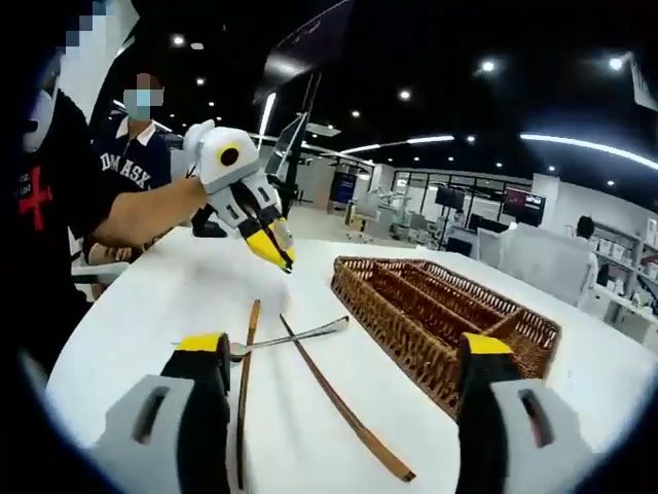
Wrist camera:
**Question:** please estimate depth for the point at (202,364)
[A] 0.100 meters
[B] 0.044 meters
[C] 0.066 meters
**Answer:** C

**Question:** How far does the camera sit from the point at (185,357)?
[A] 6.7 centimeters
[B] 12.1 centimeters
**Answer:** A

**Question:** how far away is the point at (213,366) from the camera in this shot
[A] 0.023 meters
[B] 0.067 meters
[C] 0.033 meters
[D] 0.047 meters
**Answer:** B

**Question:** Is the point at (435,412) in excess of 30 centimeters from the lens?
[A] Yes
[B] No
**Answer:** B

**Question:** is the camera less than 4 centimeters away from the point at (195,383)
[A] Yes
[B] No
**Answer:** B

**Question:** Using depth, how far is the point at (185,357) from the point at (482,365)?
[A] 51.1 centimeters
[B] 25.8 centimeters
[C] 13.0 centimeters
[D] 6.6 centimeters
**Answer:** C

